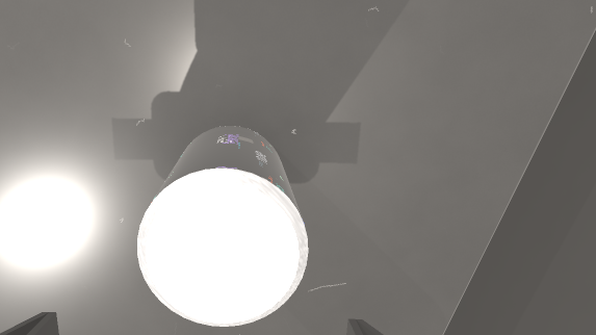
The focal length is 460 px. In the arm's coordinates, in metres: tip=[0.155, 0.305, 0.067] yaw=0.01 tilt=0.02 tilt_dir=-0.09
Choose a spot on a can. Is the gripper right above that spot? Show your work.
Can: at (224, 231)
Going straight down, the gripper lands at: (217, 227)
Gap right in the image ≈ 0.002 m
Gap up in the image ≈ -0.002 m
Image right, in the arm's axes = (cos(yaw), sin(yaw)) = (cos(0.01), sin(0.01)) = (1.000, 0.010)
Image up, in the arm's axes = (-sin(yaw), cos(yaw)) = (-0.010, 1.000)
Move = gap right · image right + gap up · image up = 0.002 · (1.000, 0.010) + (-0.002) · (-0.010, 1.000) = (0.002, -0.002) m
Goal = tip + move = (0.155, 0.305) + (0.002, -0.002) = (0.157, 0.303) m
Length of the move = √(0.002² + (-0.002)²) = 0.003 m
Lined up (within 0.02 m)? 0.003 < 0.02, so yes
